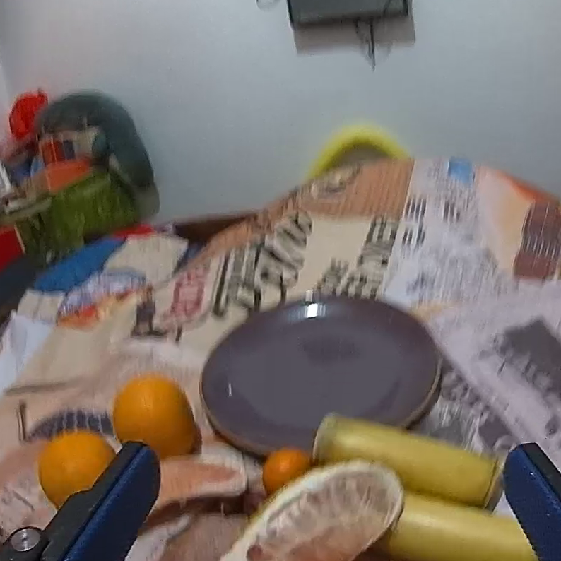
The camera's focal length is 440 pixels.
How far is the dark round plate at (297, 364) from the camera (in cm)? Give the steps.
Real span ≈ 19.1 cm
Opposite edges: (203, 402), (434, 342)
Apparent span = √((434 - 203)² + (402 - 342)²) = 239 px
Depth = focal length · real span / apparent span = 440 · 19.1 / 239 = 35.2 cm
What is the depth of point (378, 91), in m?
1.357
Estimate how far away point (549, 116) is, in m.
1.274
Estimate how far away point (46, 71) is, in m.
1.427
